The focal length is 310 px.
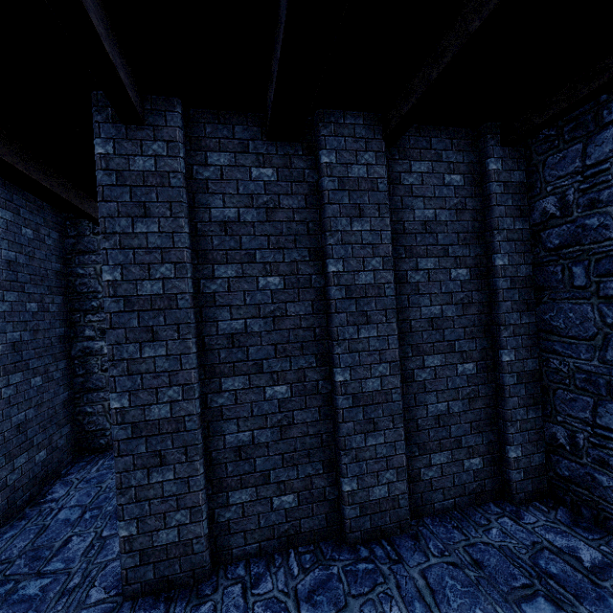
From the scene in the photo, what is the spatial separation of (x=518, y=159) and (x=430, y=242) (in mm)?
2007

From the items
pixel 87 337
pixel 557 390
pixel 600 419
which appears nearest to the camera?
pixel 600 419

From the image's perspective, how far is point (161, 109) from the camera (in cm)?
377

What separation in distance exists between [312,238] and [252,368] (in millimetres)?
1982

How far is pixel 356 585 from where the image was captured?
11.8 feet

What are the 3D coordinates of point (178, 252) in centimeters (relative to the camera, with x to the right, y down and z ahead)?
(-158, -67, 378)

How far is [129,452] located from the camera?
11.9 feet

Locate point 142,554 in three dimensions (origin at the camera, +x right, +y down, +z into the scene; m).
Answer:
(-1.94, 2.93, 3.62)

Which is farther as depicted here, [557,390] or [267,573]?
[557,390]

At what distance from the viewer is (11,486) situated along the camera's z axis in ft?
17.5

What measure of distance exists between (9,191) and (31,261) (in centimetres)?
135

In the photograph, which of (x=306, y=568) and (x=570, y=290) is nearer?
(x=306, y=568)

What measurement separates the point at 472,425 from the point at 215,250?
471 cm

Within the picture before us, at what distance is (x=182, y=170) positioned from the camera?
150 inches

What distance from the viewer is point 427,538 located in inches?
166

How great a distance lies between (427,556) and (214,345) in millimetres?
3873

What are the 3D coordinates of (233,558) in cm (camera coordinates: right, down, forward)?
(-96, 332, 404)

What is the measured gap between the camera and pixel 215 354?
13.3 feet

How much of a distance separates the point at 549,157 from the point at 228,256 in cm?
493

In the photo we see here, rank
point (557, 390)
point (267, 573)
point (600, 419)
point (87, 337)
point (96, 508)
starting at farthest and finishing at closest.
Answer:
point (87, 337) → point (96, 508) → point (557, 390) → point (600, 419) → point (267, 573)

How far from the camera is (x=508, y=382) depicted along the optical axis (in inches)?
188

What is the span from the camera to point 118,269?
3629mm

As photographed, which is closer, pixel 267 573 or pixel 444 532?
pixel 267 573
